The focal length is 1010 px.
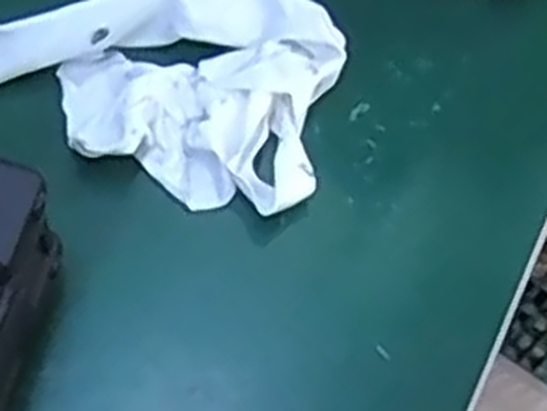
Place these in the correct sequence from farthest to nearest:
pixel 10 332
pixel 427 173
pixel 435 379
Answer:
1. pixel 427 173
2. pixel 435 379
3. pixel 10 332

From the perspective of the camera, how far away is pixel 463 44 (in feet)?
1.716

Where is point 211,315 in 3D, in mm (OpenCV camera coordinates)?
(-28, 50, 462)

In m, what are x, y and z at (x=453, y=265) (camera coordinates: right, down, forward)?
(0.084, 0.028, 0.482)

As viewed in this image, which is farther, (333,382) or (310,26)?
(310,26)

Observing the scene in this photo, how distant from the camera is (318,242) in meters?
0.479

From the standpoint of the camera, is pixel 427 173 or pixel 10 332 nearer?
pixel 10 332

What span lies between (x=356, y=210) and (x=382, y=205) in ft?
0.042

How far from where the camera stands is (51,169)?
48.0 centimetres

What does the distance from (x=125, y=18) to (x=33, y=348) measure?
16.7cm

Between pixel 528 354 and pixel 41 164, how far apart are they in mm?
825

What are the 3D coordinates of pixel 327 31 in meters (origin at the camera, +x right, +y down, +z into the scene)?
(0.026, -0.085, 0.497)

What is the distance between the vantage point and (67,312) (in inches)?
17.93

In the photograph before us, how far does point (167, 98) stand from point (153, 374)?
132 millimetres

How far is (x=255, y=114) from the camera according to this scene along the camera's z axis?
0.485m

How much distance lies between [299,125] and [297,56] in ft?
0.114

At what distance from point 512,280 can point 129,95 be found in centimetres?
19.9

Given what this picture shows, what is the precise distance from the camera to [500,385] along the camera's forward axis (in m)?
1.188

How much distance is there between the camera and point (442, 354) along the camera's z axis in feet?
1.505

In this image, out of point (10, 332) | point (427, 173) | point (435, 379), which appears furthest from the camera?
point (427, 173)

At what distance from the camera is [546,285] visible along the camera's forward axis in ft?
3.384

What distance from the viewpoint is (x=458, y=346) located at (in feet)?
1.513
